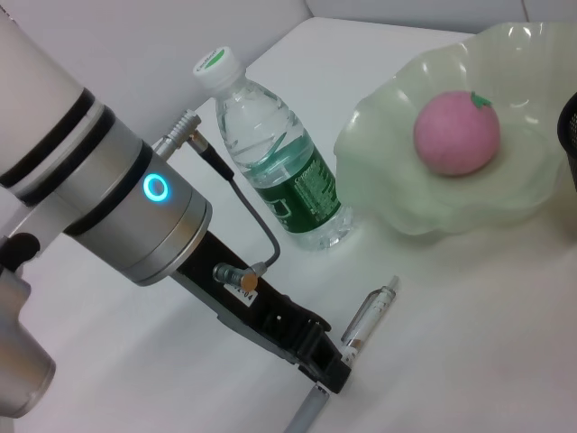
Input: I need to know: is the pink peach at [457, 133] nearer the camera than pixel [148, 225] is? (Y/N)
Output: N
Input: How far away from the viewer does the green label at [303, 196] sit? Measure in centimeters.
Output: In this image, the depth of the green label at [303, 196] is roughly 41.6 centimeters.
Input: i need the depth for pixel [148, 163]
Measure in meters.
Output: Pixel [148, 163] sits 0.249 meters from the camera.
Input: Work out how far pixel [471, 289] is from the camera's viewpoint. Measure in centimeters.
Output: The estimated depth of pixel [471, 289] from the camera is 36.2 centimeters.
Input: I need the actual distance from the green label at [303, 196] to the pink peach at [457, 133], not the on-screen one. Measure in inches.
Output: The estimated distance from the pink peach at [457, 133] to the green label at [303, 196] is 4.8 inches.
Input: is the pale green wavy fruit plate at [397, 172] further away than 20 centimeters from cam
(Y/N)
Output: Y
